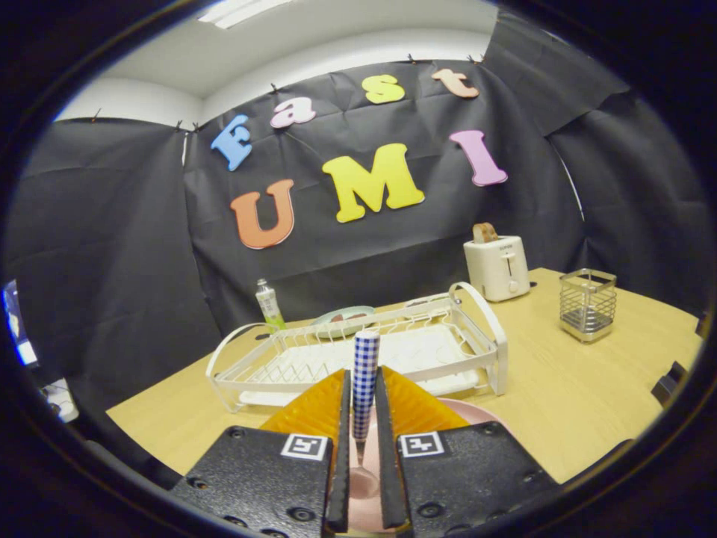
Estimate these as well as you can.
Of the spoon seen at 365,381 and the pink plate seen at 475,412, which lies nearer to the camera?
spoon
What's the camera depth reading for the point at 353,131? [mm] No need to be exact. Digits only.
850
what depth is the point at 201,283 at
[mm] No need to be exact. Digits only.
1013
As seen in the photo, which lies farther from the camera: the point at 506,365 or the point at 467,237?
point at 467,237
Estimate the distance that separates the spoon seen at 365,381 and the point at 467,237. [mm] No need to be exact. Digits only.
830
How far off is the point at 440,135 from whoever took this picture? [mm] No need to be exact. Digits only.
795
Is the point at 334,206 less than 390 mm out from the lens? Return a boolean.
false
